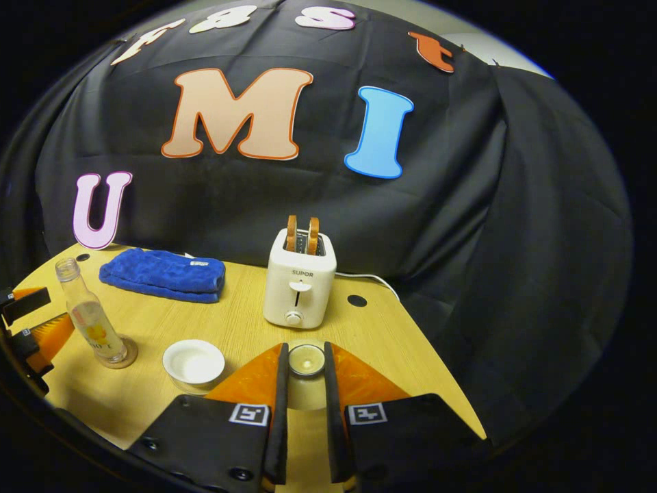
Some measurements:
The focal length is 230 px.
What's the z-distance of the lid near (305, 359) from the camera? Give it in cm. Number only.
12.3
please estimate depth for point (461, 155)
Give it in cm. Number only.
53.0
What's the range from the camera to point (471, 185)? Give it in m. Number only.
0.558
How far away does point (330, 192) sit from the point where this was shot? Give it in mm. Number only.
581
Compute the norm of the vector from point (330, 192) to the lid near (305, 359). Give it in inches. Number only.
20.6
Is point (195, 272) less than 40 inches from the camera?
Yes
